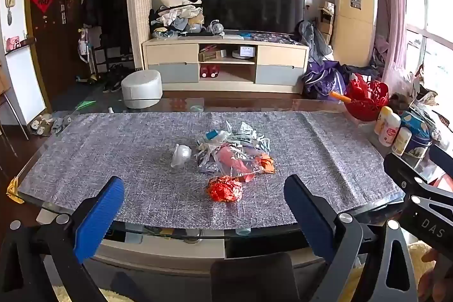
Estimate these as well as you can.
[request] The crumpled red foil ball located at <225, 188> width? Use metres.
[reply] 0.047 metres
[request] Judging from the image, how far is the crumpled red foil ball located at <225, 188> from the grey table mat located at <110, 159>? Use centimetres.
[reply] 29.5 centimetres
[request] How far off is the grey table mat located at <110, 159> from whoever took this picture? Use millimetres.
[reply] 441 millimetres
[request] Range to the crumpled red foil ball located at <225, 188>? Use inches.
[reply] 12.9 inches
